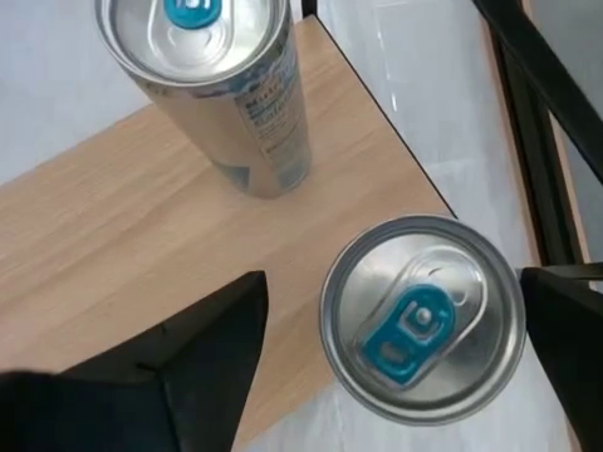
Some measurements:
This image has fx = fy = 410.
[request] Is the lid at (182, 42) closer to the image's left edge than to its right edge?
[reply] yes
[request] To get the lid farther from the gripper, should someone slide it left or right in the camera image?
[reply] left
